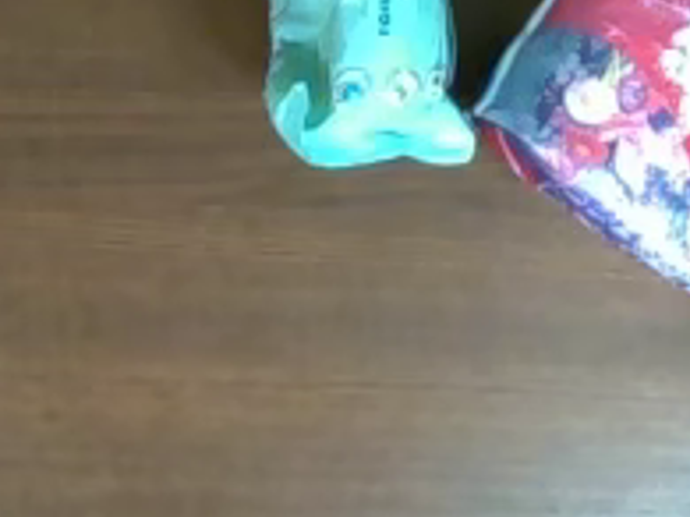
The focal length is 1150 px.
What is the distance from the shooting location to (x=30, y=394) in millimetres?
380

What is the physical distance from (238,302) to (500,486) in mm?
116

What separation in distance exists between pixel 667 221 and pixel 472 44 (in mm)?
89

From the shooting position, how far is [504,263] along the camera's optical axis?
40.0 cm

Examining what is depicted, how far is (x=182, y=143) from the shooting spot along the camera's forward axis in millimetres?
374

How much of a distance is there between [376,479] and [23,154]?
0.539ft

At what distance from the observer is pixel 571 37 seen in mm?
338

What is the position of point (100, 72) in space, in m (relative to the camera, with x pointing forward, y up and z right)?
(0.366, 0.060, -0.079)

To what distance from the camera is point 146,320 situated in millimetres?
383

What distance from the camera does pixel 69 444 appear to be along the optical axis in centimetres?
38.5

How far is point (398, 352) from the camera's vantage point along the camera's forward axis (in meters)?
0.40

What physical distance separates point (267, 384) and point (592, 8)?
6.41 inches

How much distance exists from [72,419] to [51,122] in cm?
9.9

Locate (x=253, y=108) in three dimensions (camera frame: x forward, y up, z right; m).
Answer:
(0.376, 0.050, -0.031)

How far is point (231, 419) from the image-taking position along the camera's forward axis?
393 mm

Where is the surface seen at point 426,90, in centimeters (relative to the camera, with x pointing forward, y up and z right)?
(33.7, 5.0, 2.3)

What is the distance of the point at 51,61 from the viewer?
1.190 ft

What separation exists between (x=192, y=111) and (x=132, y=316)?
7.1 centimetres
